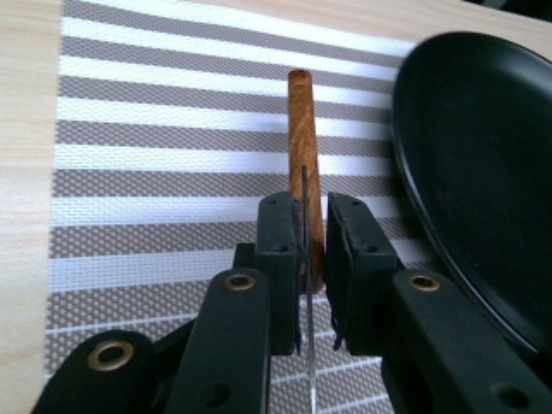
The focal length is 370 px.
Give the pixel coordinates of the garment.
The camera can't see the garment from here.
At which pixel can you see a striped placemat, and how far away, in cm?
<163, 147>, 15.4 cm
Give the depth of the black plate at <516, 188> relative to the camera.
Close to 20.6 cm.
